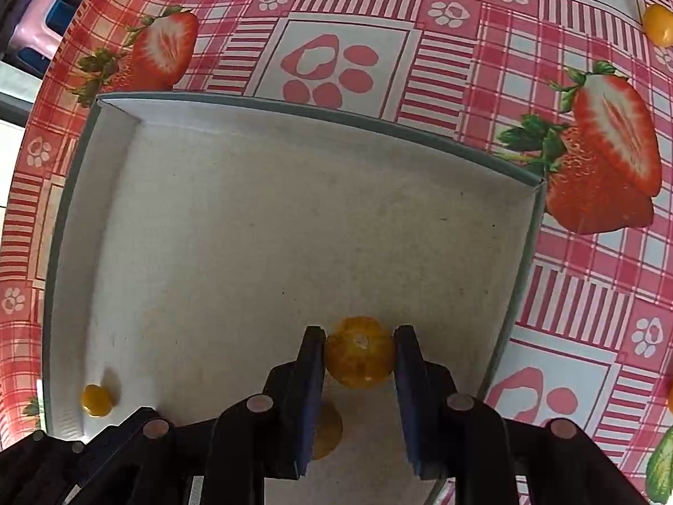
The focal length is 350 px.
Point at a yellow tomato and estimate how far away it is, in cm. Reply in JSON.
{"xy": [359, 359], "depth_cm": 10.7}
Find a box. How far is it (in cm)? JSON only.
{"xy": [319, 241], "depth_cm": 13.5}
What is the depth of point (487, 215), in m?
0.122
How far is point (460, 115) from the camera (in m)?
0.131
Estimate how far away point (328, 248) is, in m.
0.134
